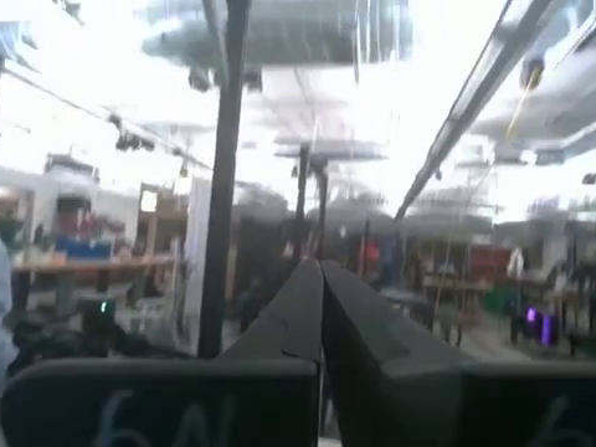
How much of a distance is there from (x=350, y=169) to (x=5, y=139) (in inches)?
127.11

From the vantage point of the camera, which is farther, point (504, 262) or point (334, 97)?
point (504, 262)

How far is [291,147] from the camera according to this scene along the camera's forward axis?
4.099 meters

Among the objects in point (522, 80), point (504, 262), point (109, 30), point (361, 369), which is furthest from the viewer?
point (504, 262)

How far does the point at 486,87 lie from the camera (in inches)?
94.88

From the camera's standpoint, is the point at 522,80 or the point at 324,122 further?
the point at 324,122

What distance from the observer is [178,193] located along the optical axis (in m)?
4.044

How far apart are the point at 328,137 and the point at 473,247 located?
74.87 inches

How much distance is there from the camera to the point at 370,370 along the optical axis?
62mm

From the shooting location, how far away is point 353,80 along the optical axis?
313.1 cm

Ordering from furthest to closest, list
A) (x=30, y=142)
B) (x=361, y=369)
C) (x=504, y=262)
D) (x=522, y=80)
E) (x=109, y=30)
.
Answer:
(x=504, y=262)
(x=30, y=142)
(x=522, y=80)
(x=109, y=30)
(x=361, y=369)

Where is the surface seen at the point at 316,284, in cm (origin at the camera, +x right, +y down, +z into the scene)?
(0.4, 1.4, 9.4)

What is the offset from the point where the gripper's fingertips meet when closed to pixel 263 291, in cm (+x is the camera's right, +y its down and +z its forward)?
(-20.6, 37.3, 223.1)

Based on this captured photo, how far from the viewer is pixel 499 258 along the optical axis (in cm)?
424.6

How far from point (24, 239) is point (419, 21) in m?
3.481

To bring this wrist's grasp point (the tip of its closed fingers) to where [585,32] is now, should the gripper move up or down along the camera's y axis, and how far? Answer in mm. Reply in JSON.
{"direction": "up", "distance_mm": 1014}

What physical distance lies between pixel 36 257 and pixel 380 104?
296.1cm

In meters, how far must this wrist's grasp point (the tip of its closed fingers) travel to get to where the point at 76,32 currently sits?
2.874

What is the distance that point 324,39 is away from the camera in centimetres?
245.6

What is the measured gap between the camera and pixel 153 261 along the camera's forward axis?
144.25 inches

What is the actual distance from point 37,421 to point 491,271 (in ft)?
15.389

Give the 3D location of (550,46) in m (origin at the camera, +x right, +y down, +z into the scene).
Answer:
(1.468, -1.030, 2.387)

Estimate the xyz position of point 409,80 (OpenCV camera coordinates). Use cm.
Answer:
(81.1, -105.1, 298.3)

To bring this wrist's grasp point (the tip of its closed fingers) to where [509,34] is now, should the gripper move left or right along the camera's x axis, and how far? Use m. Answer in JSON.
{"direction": "right", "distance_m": 0.933}

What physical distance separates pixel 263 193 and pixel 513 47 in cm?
260.1

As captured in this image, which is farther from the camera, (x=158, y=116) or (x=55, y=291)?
(x=158, y=116)

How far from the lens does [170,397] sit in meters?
0.034
